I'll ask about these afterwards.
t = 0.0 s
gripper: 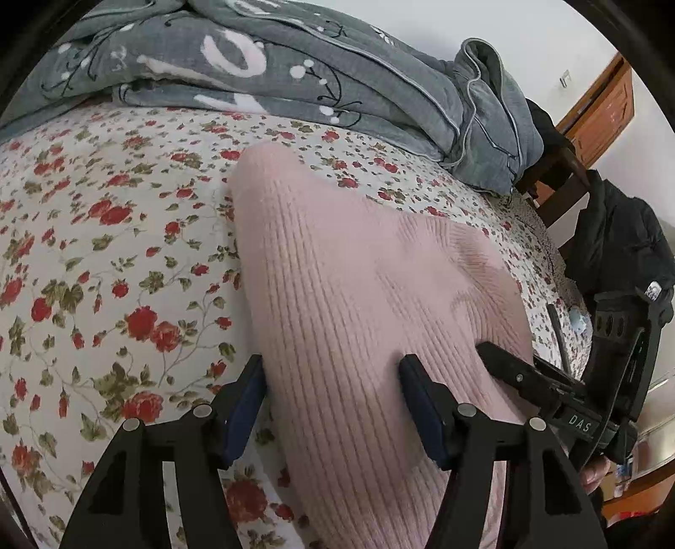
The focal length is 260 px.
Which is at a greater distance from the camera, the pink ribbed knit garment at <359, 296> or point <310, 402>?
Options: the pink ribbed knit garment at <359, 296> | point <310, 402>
the pink ribbed knit garment at <359, 296>
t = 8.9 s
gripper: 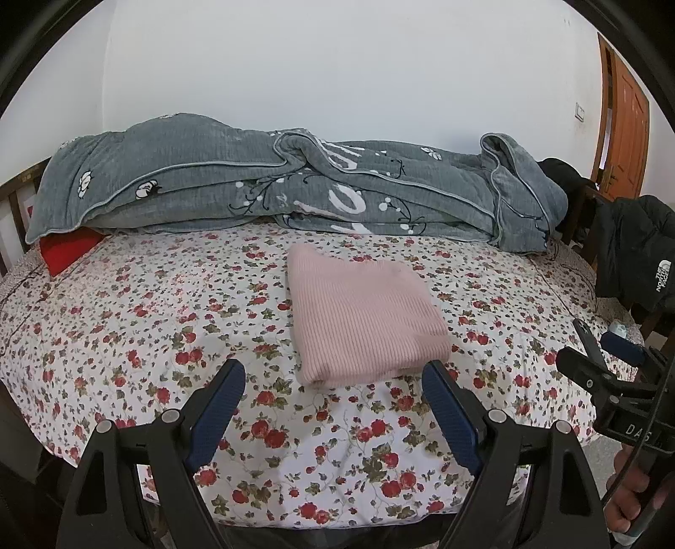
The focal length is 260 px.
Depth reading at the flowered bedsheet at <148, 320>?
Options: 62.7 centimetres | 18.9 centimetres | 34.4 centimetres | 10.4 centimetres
34.4 centimetres
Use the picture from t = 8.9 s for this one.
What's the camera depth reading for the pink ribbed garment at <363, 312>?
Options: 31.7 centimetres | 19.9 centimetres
31.7 centimetres
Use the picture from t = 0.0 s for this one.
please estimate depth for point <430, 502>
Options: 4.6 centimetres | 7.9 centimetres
7.9 centimetres
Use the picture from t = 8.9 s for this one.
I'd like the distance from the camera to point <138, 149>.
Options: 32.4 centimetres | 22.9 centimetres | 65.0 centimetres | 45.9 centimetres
45.9 centimetres
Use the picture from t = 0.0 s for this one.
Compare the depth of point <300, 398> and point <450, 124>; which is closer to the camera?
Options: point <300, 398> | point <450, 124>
point <300, 398>
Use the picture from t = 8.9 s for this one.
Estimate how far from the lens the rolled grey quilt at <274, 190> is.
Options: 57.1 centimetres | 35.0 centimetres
57.1 centimetres
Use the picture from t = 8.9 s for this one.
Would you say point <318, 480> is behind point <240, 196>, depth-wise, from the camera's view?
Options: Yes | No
No
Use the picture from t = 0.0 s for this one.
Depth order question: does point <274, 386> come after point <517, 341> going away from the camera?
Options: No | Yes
No
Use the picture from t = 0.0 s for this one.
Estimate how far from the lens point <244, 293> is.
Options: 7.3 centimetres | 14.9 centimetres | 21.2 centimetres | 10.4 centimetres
14.9 centimetres
